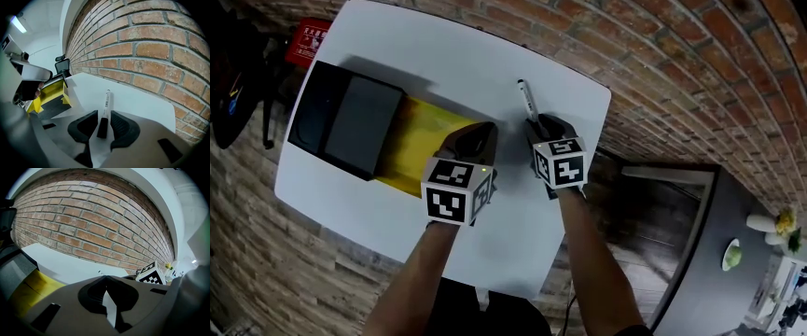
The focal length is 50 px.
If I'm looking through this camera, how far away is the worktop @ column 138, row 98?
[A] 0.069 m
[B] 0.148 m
[B]
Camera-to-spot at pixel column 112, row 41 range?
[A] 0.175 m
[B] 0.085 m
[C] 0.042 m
[A]
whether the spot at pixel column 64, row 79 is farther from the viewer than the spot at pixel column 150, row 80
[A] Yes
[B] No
[A]
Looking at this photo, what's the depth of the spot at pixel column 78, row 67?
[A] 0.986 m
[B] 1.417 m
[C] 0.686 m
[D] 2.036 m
[C]
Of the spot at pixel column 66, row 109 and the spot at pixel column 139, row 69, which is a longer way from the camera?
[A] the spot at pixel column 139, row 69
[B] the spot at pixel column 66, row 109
[A]
